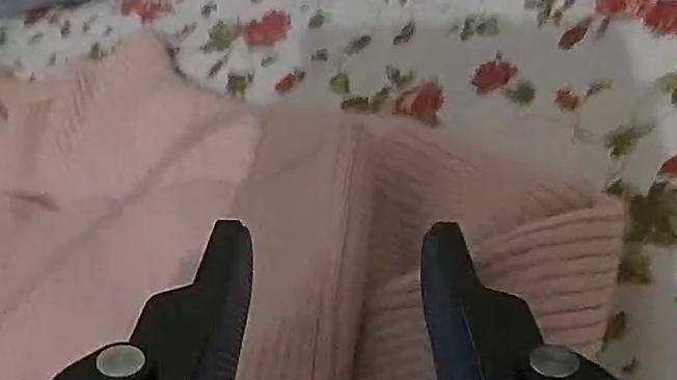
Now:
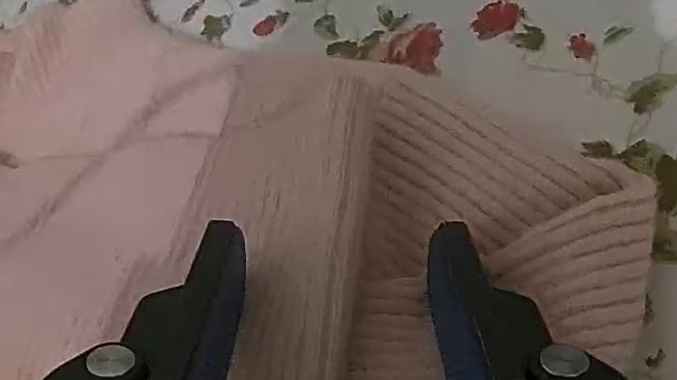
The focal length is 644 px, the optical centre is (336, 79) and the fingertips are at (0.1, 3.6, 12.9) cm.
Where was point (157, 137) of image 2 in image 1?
[184, 184]
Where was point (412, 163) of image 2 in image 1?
[417, 205]
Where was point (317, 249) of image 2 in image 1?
[326, 274]
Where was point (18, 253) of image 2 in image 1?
[47, 290]
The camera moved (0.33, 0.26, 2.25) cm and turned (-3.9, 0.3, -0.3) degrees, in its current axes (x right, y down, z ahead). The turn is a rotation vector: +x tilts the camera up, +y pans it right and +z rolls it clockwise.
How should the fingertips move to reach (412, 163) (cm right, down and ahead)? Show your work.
Match in image 1: (417, 205)
Lens distortion: small
With the camera's turn undone = (417, 205) rotated by (3.9, -0.3, 0.3) degrees = (412, 160)
Parallax in y = 160 − 163 = -3 px, too small to triangulate
Estimated depth ≈ 13.6 cm
Right of the camera = (x − centre x) × depth / focal length = (412 − 336) × 13.6 / 644 = 1.6 cm
Down from the camera = (y − centre y) × depth / focal length = (163 − 79) × 13.6 / 644 = 1.8 cm
From the fingertips = (right, down, depth) − fingertips = (1.6, 1.8, 13.6) − (0.1, 3.6, 12.9) = (1.5, -1.8, 0.7) cm
Is that point where the fingertips would close? maybe
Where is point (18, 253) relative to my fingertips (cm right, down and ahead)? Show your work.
Match in image 1: (47, 290)
Lens distortion: too large to triangulate
Estimated depth ≈ 14.3 cm
Right of the camera ≈ -8.0 cm
Down from the camera ≈ 4.4 cm
From the fingertips = (right, down, depth) − fingertips = (-8.0, 4.4, 14.3) − (0.1, 3.6, 12.9) = (-8.1, 0.8, 1.4) cm
Is that point where the fingertips would close? no
